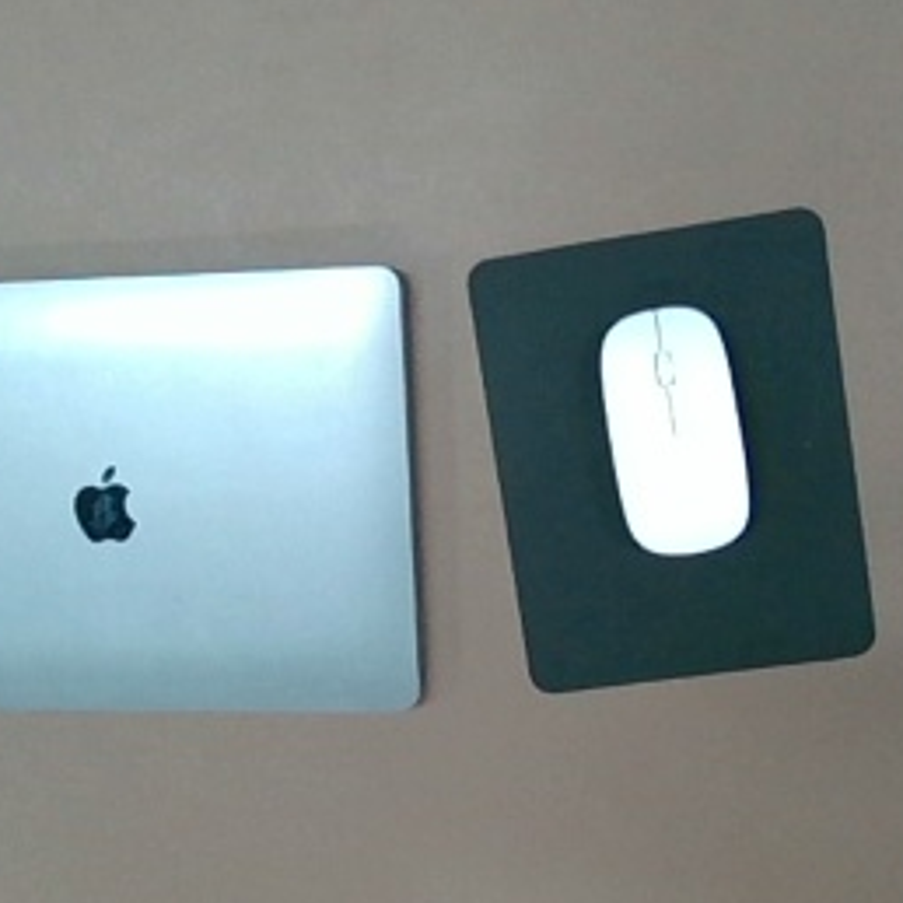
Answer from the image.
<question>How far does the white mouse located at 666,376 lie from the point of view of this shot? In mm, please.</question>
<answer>611</answer>
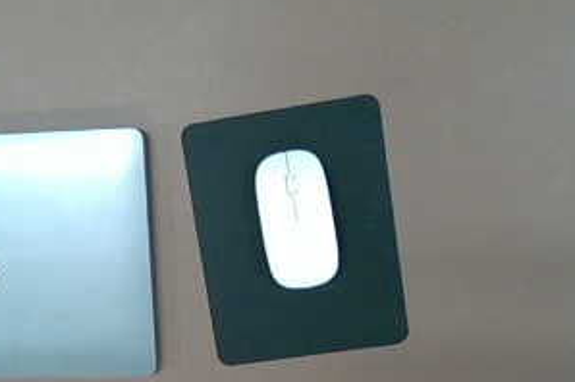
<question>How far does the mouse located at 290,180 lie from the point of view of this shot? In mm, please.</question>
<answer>605</answer>
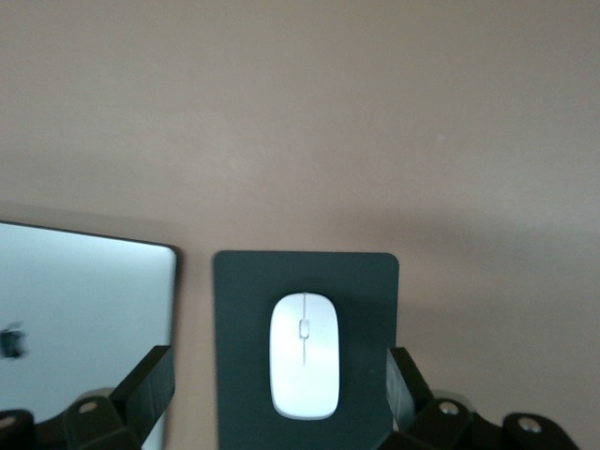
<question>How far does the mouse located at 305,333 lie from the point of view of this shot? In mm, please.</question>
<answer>306</answer>
